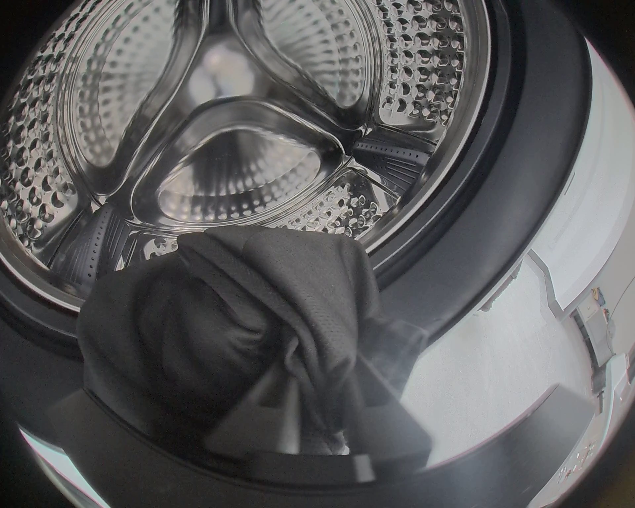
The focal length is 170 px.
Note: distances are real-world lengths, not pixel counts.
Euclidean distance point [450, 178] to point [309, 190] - 28 centimeters
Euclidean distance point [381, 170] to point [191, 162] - 29 centimeters
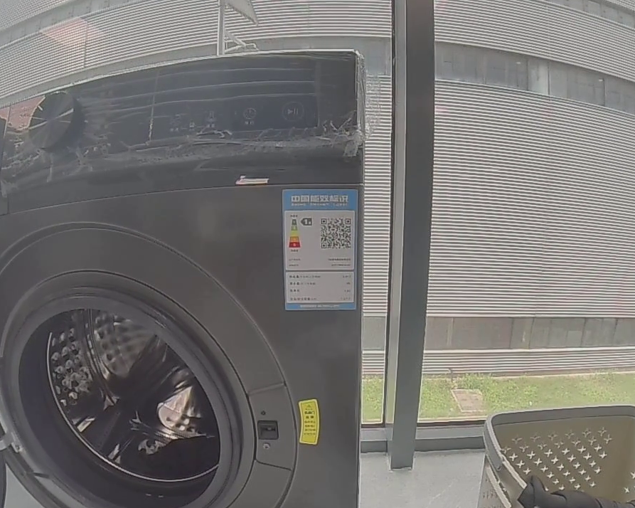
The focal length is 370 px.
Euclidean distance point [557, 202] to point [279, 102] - 94 centimeters
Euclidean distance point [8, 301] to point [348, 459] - 44 centimeters
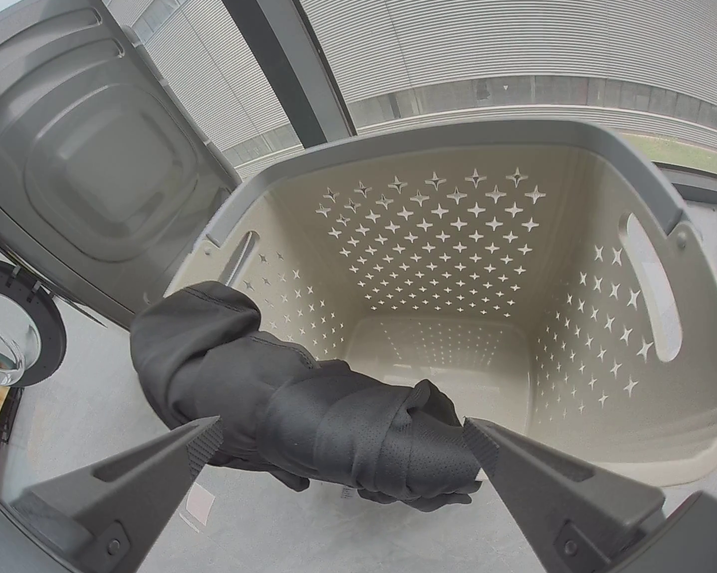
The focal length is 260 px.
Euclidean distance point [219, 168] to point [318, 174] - 34 centimeters
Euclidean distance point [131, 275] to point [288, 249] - 27 centimeters
